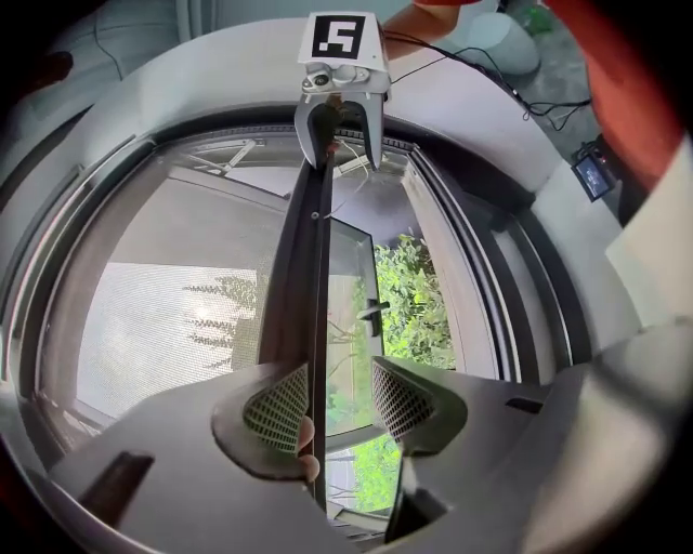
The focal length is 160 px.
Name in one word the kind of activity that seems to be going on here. Manipulation
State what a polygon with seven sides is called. A heptagon
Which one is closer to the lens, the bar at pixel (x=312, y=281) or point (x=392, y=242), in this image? The bar at pixel (x=312, y=281)
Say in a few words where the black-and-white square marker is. On top of the far gripper
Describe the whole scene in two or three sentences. A wide, fisheye view looks past a pair of gripper fingers at a window with dark frames, a mesh screen and leafy greenery outside. A second gripper with a black-and-white square marker is at the top of the view. Someone's arm and red clothing can be seen near the top right.
